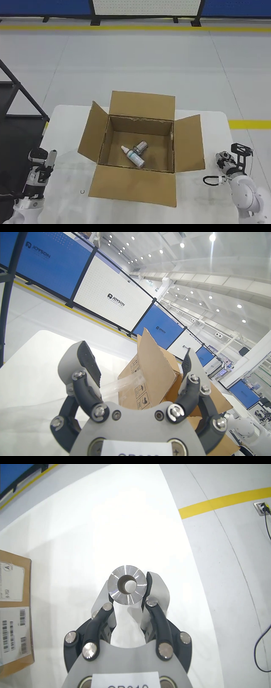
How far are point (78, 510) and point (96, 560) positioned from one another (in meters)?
0.135

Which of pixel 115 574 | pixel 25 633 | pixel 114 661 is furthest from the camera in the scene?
pixel 25 633

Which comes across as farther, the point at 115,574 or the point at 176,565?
the point at 176,565

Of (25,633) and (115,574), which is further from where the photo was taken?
(25,633)

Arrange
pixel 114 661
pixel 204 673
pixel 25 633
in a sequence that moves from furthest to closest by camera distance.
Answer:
pixel 25 633 > pixel 204 673 > pixel 114 661

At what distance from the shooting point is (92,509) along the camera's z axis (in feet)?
0.706

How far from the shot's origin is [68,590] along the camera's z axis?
0.201m

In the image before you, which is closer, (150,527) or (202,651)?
(202,651)

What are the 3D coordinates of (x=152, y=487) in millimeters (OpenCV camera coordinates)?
(38, -175, 188)

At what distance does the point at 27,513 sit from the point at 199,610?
48.2 centimetres

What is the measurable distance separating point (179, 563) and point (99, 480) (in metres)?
0.263

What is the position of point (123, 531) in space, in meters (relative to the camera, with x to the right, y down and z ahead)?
(-0.017, -0.084, 0.190)

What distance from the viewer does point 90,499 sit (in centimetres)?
22.0

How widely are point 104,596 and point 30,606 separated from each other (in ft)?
0.775

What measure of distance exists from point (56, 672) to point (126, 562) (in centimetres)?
24.4

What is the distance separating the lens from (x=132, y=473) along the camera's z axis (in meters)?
0.204

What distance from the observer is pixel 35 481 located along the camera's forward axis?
4.494 ft

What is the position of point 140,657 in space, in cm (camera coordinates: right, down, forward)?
(0.5, 4.8, 6.1)

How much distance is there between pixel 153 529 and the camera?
176 millimetres

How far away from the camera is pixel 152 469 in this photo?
193 mm

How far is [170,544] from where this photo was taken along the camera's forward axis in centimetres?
16.6

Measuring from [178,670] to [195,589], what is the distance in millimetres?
118

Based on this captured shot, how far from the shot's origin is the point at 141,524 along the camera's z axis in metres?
0.183
